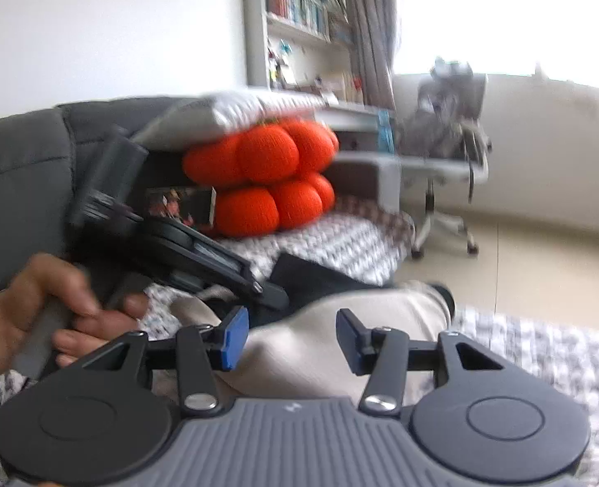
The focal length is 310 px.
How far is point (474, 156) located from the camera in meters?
1.310

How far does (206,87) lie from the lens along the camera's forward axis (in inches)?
46.12

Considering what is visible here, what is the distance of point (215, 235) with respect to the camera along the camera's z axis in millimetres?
630

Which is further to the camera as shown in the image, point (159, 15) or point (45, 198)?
point (159, 15)

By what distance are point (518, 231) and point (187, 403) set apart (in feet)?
7.128

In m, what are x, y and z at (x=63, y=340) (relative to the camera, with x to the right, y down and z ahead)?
(-0.149, 0.062, 0.145)

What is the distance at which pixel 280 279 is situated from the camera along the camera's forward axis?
28.5 cm

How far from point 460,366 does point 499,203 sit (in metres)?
2.208

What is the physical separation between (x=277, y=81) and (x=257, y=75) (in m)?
0.105

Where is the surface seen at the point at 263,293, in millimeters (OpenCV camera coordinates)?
(-27, 37, 227)

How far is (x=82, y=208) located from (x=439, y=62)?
6.435ft

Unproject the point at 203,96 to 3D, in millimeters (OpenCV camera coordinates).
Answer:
(-200, -310, 574)

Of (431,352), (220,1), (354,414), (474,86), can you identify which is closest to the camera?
(354,414)

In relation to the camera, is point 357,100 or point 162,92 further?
point 357,100

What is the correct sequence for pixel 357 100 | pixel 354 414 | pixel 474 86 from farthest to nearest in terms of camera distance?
pixel 357 100, pixel 474 86, pixel 354 414

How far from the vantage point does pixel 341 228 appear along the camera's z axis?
0.670 metres

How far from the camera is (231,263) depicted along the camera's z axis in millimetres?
198

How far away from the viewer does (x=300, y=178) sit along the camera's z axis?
676 mm

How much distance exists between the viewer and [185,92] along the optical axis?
3.581ft

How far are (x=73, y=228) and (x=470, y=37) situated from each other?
7.914 feet

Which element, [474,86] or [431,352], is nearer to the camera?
[431,352]

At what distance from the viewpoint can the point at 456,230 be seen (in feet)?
4.836

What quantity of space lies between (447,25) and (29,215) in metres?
2.508
